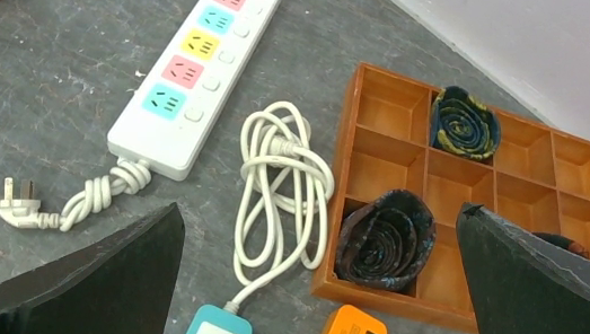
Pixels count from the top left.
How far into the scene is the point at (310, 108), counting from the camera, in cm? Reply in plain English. It's roughly 56.0 cm from the lens.
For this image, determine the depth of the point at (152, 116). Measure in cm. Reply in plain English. Somewhere near 47.2 cm.
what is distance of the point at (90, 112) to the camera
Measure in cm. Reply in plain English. That's 49.2 cm.
